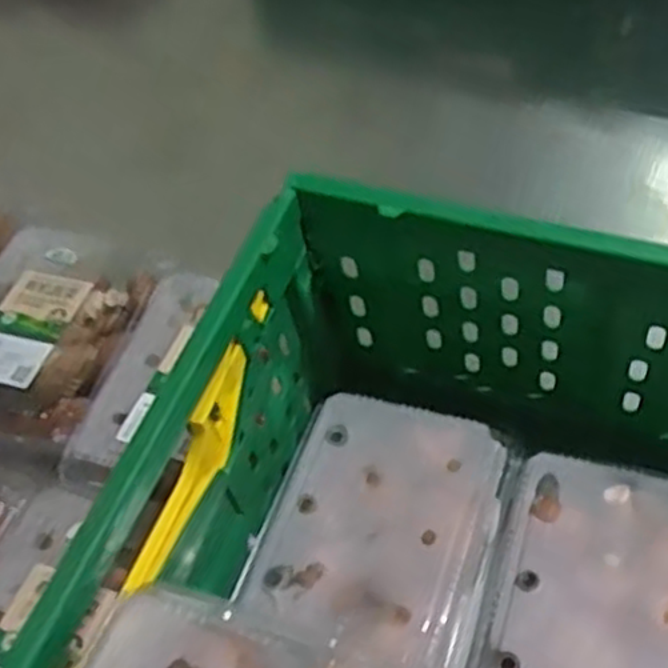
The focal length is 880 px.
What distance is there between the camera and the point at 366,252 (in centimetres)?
47.8

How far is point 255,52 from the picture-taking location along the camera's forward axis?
94.3 cm

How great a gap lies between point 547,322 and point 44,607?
0.930 ft

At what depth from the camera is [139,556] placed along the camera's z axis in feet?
1.315

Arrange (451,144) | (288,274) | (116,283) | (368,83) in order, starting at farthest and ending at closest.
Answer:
(368,83), (451,144), (116,283), (288,274)

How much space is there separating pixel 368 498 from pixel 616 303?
176 millimetres

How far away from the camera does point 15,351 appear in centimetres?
60.6

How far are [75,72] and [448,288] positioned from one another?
0.381 meters

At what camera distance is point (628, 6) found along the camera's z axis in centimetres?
88.7

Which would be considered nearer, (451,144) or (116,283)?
(116,283)

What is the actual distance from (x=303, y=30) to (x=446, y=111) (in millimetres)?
194

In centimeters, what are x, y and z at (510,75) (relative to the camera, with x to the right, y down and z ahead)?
(18.8, -27.7, 92.6)

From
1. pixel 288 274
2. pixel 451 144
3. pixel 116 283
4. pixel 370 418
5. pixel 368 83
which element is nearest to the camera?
pixel 288 274

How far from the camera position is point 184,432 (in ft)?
1.349

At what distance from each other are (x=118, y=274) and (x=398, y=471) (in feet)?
0.961

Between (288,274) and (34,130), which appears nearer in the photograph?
(288,274)

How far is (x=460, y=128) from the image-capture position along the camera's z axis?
34.72 inches

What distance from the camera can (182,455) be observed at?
0.420m

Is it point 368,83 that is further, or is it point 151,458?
point 368,83

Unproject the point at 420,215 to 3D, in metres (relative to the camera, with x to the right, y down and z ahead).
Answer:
(0.043, -0.058, 0.428)

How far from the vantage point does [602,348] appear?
1.507 feet

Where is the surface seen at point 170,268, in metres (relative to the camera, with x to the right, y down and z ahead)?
(-0.118, -0.047, 0.650)
